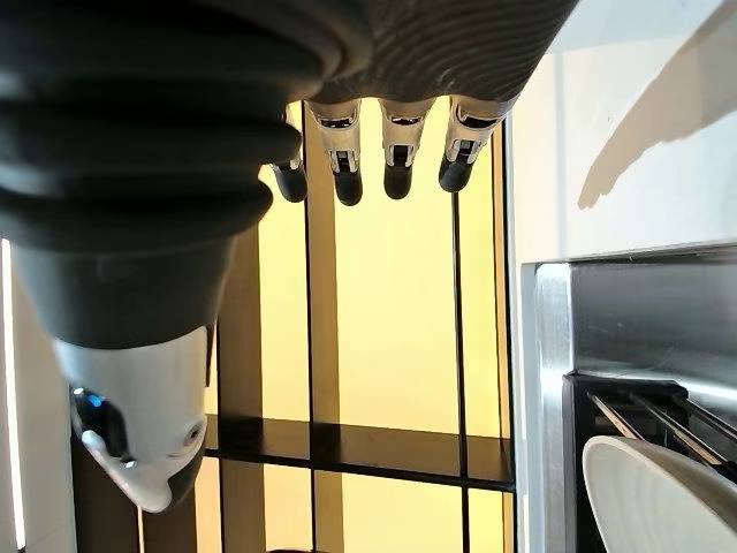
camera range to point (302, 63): 56 millimetres
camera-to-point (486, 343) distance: 710 millimetres
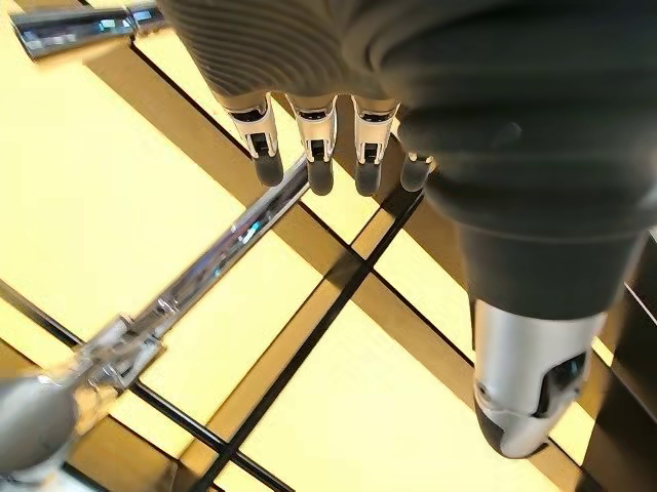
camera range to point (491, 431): 86 millimetres
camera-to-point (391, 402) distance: 633 millimetres
